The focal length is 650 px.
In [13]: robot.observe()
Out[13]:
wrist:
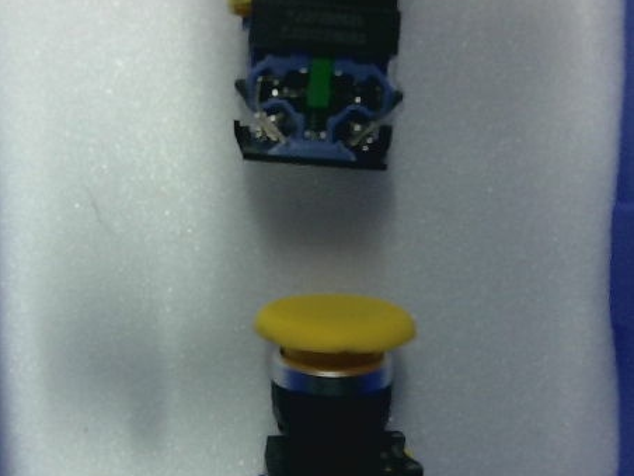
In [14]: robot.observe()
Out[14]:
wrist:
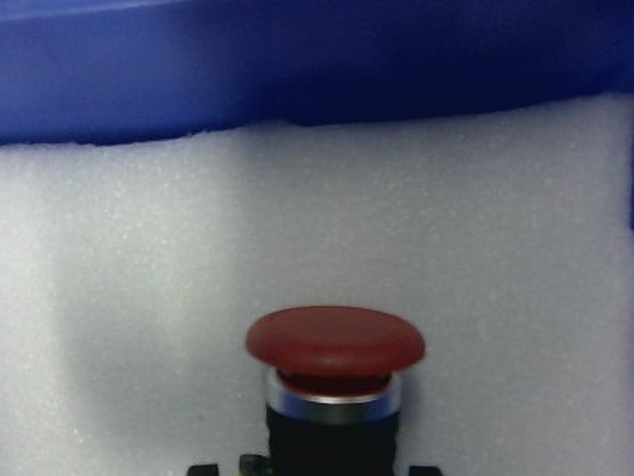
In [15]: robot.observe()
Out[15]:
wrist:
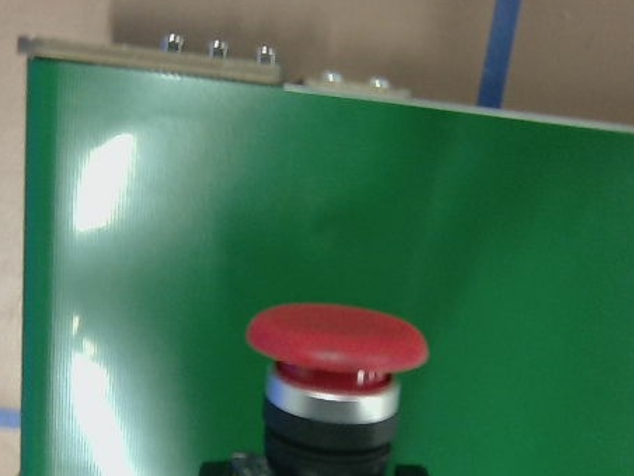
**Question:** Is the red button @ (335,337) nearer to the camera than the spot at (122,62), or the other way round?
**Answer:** the red button @ (335,337)

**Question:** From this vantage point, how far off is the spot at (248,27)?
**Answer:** 26.1 cm

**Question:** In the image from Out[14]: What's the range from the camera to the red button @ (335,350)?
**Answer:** 12.7 cm

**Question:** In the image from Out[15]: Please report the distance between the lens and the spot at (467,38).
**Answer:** 26.8 cm

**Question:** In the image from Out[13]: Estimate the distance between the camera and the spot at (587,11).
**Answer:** 17.5 cm

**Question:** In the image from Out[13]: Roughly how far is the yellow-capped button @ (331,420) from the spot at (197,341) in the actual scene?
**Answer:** 4.4 cm

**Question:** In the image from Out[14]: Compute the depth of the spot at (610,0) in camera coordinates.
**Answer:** 13.4 cm

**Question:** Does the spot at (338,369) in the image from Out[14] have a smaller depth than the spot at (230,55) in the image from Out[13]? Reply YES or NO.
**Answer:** YES

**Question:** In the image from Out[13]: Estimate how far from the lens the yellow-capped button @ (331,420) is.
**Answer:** 15.0 cm

